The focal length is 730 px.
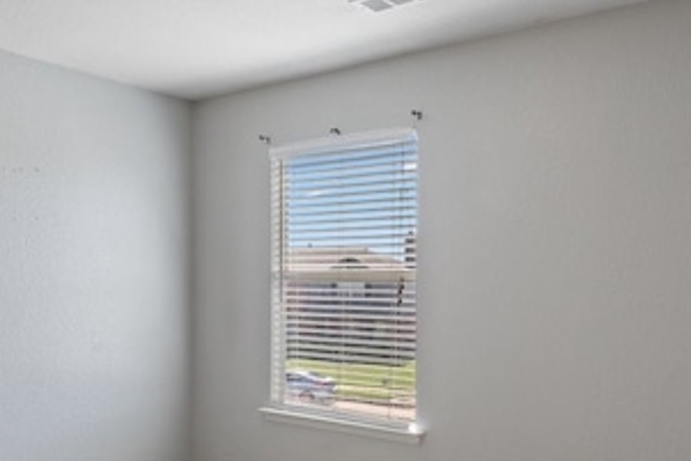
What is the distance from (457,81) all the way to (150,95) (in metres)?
1.84

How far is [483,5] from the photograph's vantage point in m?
3.24

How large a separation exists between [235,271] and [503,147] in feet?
5.77

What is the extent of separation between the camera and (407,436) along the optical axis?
145 inches

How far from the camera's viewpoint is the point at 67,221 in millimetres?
3793

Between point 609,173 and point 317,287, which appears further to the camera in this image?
point 317,287

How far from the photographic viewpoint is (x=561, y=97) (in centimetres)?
343

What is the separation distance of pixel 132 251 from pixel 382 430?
5.76 ft

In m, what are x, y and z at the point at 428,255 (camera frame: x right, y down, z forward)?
(0.39, 0.13, 3.73)

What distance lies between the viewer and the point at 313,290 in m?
4.19

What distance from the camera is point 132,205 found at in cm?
419

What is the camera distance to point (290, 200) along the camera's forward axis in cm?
430

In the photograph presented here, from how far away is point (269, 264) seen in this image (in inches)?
170

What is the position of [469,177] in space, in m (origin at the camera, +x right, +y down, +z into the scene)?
(0.57, -0.24, 3.64)

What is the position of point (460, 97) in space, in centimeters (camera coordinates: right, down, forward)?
(53, -63, 369)

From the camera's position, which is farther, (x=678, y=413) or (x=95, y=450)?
(x=95, y=450)

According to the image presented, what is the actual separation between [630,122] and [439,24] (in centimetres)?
91

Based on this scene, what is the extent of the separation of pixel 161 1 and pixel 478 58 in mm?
1525

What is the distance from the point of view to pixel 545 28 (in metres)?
3.49

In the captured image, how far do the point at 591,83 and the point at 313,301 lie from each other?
1.80 m

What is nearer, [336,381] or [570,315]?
[570,315]
